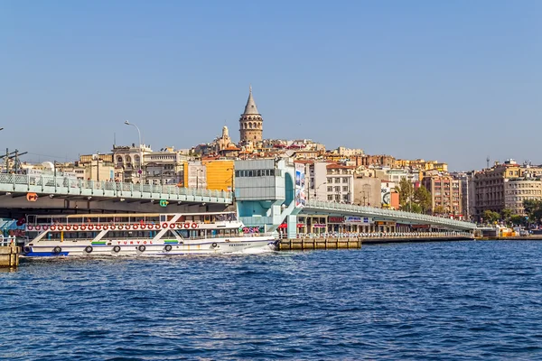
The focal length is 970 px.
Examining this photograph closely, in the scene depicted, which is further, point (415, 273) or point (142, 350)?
point (415, 273)

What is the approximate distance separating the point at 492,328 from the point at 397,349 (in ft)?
20.7

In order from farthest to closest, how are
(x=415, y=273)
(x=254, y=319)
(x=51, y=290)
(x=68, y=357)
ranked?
(x=415, y=273) → (x=51, y=290) → (x=254, y=319) → (x=68, y=357)

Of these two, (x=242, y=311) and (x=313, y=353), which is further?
(x=242, y=311)

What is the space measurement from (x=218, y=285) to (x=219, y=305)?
10.0m

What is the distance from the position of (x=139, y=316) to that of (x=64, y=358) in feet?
31.5

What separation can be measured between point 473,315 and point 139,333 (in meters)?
14.2

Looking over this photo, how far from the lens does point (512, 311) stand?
42250mm

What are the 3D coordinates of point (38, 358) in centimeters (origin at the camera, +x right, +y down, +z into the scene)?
(-755, 579, 3138)

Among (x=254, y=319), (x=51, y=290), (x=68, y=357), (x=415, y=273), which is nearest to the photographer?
(x=68, y=357)

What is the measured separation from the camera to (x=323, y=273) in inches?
2564

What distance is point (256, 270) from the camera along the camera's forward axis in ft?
223

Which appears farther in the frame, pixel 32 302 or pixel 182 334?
pixel 32 302

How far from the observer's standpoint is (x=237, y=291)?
51281mm

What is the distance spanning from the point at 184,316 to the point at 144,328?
3.71 meters

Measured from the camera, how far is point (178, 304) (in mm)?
45000

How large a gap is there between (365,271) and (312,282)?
12152 millimetres

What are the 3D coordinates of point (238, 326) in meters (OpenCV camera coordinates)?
(-1.26, 5.71, 37.84)

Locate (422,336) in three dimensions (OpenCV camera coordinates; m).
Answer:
(5.48, 5.65, 35.03)

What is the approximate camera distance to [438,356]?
102ft

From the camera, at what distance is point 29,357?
31.5 meters

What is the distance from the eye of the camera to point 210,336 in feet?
116

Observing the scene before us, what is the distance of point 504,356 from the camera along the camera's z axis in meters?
31.4
